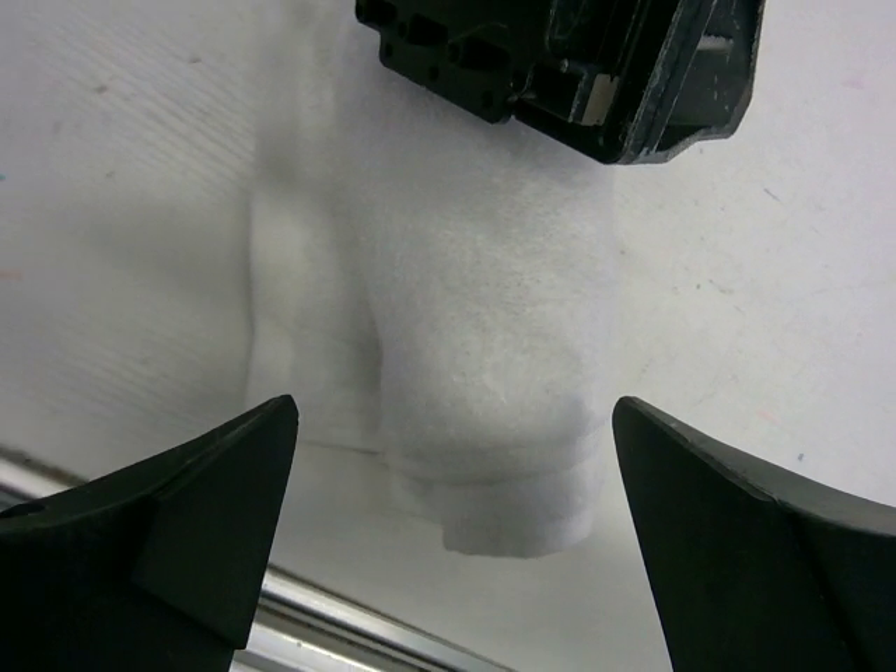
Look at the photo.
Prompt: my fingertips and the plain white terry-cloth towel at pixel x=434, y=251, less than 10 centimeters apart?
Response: Yes

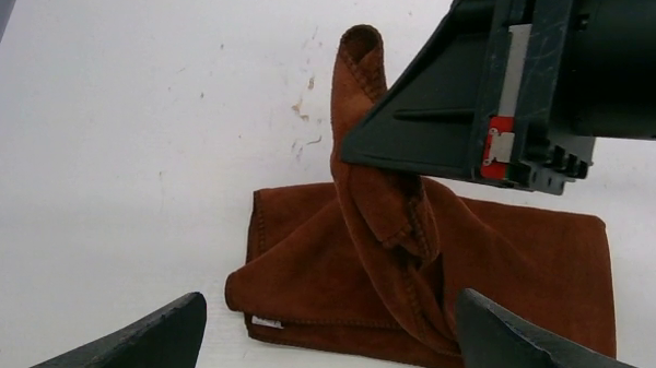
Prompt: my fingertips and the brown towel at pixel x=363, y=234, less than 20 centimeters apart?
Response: Yes

